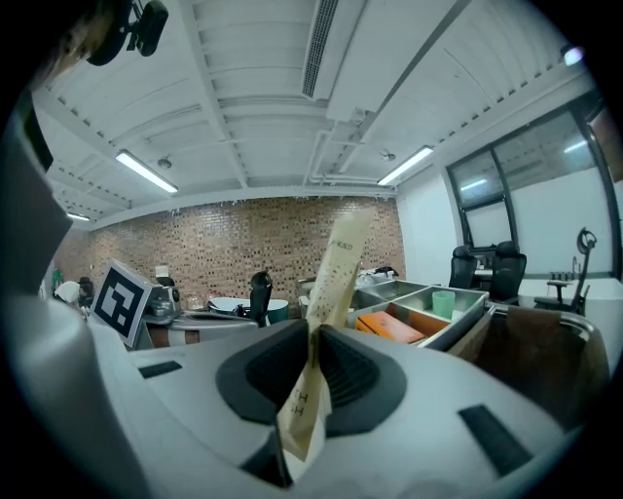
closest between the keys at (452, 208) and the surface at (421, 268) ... not in this picture
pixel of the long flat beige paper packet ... (336, 272)
